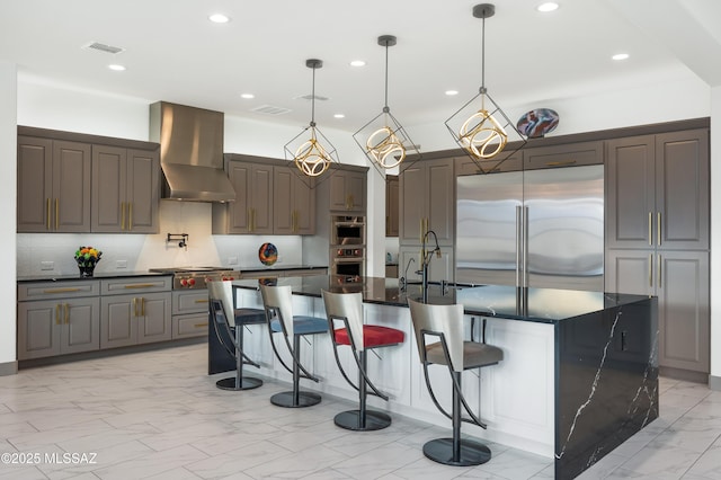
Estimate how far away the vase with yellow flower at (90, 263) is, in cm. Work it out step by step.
Edges: (88, 246), (88, 277)
Real span ≈ 32.2 cm
Span in pixels = 277 − 246 = 31 px
Focal length ≈ 580 px
Depth = focal length × real span ÷ span in pixels = 580 × 32.2 ÷ 31 = 602.5 cm
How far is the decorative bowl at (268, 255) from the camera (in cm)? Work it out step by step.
Edges: (268, 242), (268, 266)
Real span ≈ 32.5 cm
Span in pixels = 266 − 242 = 24 px
Depth = focal length × real span ÷ span in pixels = 580 × 32.5 ÷ 24 = 785.4 cm
